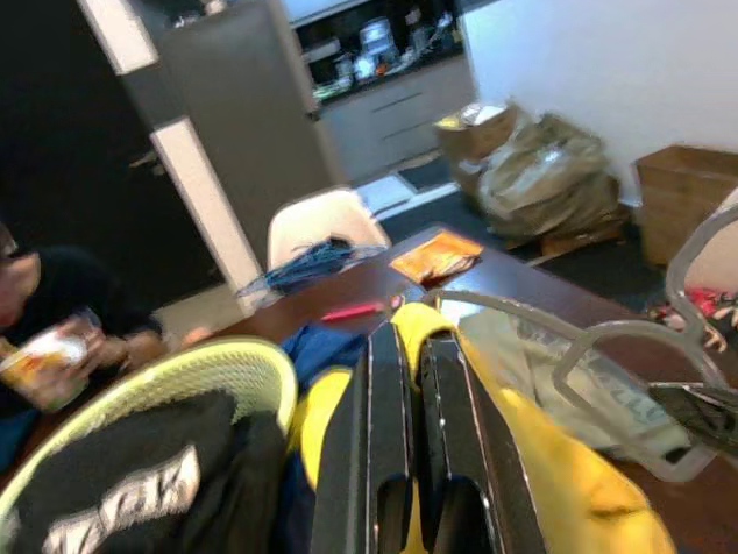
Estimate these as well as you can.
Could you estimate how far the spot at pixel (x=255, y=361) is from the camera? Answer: 537 millimetres
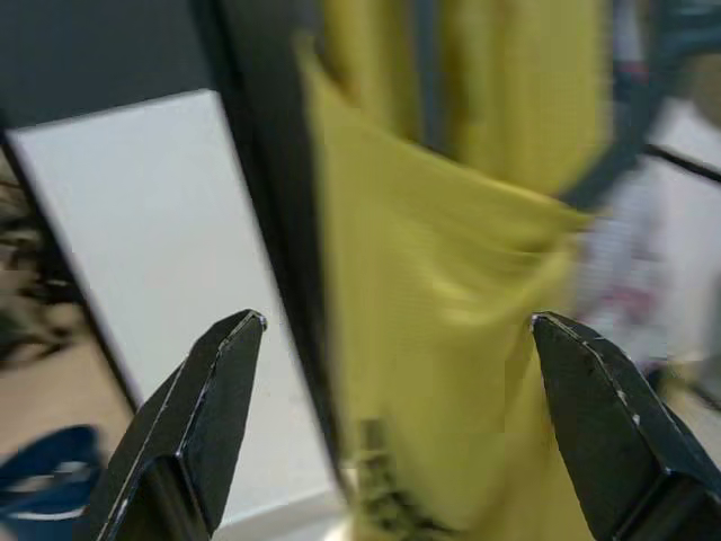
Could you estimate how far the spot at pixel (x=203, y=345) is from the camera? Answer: 86 millimetres
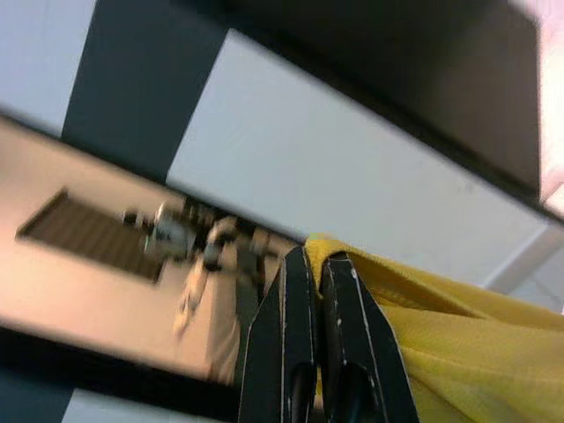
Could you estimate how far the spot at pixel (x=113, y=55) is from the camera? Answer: 760 millimetres
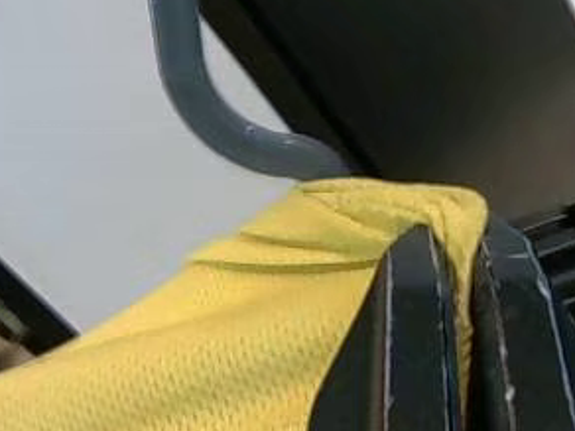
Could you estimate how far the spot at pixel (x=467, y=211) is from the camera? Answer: 100 millimetres
